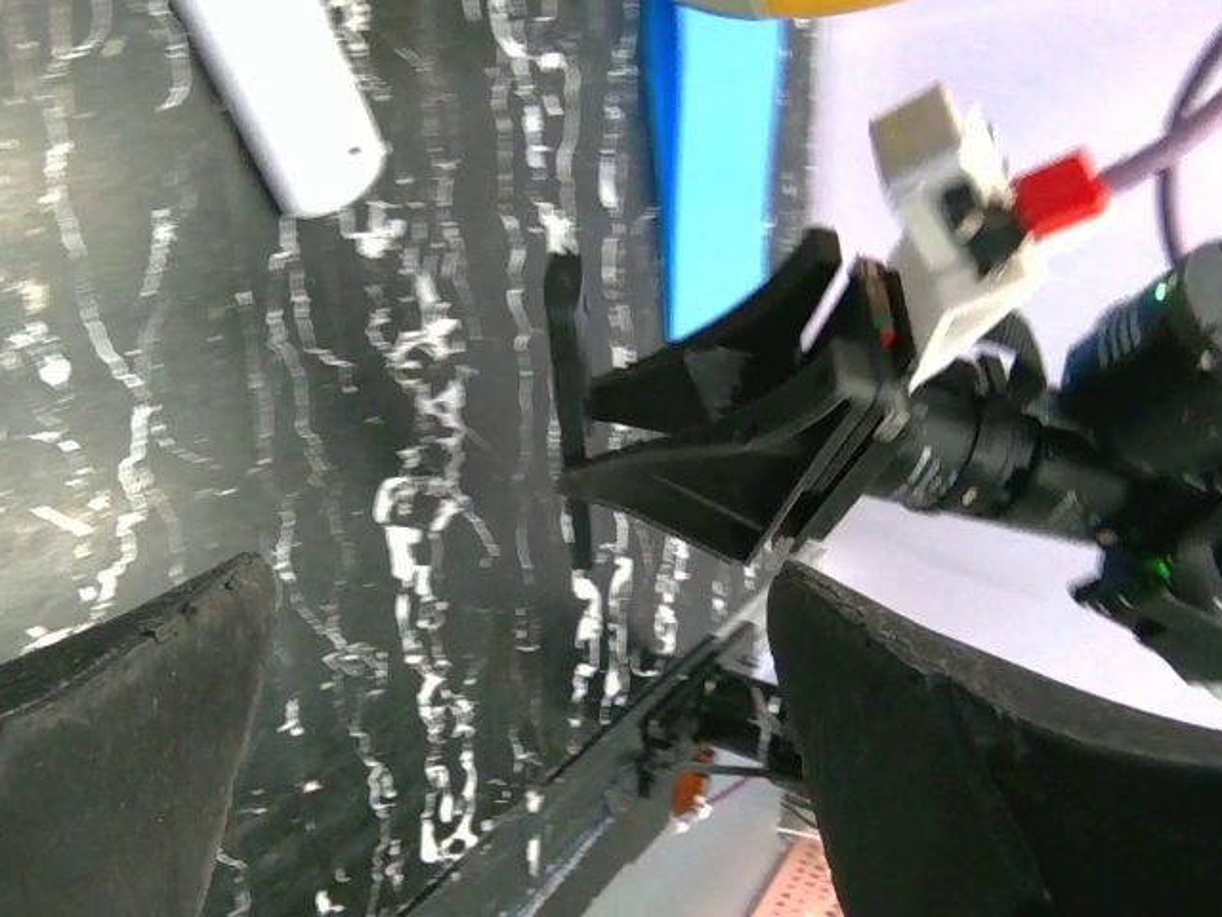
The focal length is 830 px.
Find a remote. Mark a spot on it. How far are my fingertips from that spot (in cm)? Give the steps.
Where the fingertips would meet: pixel (518, 565), depth ≈ 14.9 cm
Remote: pixel (262, 39), depth ≈ 25.9 cm
Ahead = object depth - fingertip depth = 25.9 - 14.9 = 11.0 cm
Right of the fingertips ≈ -8.3 cm
Down from the fingertips ≈ -15.3 cm
Straight-line distance = sqrt(ahead^2 + right^2 + down^2) = sqrt(11.0^2 + (-8.3)^2 + (-15.3)^2) = 20.6 cm
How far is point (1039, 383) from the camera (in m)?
0.29
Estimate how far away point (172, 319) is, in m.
0.27
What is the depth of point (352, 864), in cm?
37.0
